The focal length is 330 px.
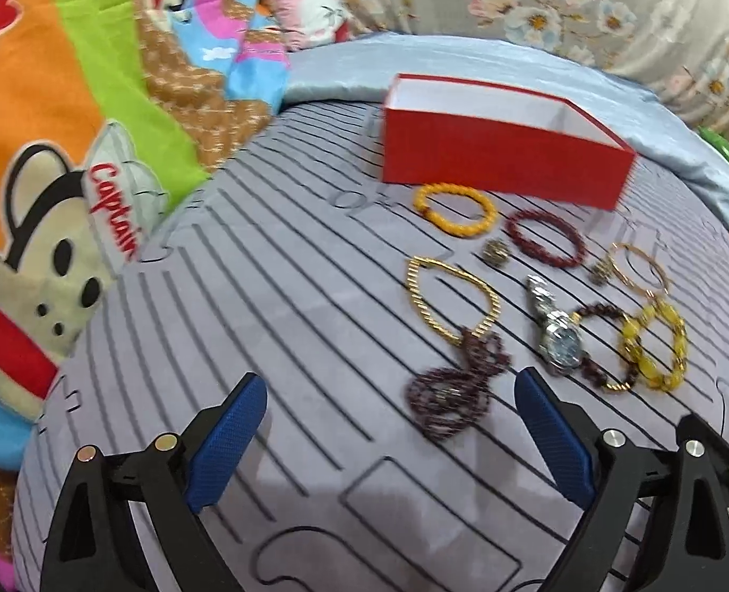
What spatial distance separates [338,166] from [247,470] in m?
0.255

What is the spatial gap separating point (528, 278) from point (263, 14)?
0.935 meters

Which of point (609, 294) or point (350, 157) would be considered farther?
point (350, 157)

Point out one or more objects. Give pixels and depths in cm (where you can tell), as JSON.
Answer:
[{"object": "purple bead strand", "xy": [454, 386]}, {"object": "cartoon monkey quilt", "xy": [69, 173]}, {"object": "orange bead bracelet", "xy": [454, 210]}, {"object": "dark red bead bracelet", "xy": [547, 238]}, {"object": "open red box", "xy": [505, 160], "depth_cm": 22.6}, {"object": "silver watch", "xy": [555, 332], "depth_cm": 14.5}]

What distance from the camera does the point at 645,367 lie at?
128 millimetres

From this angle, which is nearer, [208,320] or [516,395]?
[516,395]

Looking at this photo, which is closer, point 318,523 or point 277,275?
point 318,523

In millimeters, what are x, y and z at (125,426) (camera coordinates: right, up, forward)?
(-125, -69, 126)

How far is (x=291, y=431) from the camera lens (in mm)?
133

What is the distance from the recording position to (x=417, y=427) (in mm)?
132

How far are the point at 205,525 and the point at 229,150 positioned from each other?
41.2 centimetres

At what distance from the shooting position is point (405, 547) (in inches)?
3.85

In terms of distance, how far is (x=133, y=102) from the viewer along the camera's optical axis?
0.199 metres

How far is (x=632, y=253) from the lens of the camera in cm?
20.0

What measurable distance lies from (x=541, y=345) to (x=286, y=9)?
1.003 m

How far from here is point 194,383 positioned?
0.480 feet

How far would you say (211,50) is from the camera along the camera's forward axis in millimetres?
376

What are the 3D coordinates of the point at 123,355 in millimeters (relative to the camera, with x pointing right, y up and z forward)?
(-144, -37, 154)
